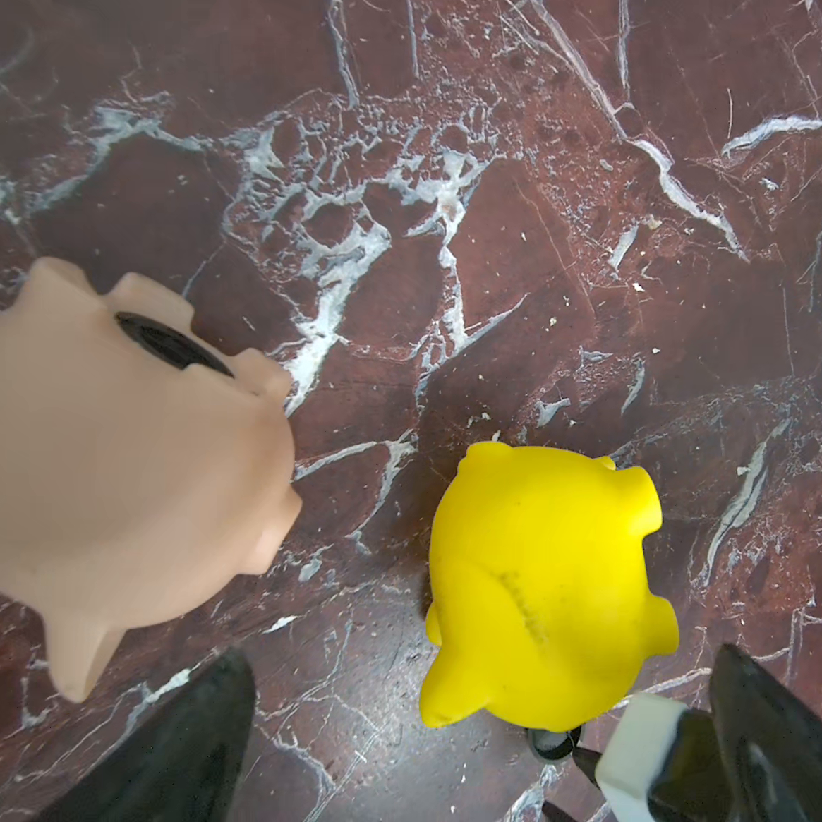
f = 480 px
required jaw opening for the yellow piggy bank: 97mm
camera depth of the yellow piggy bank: 180mm
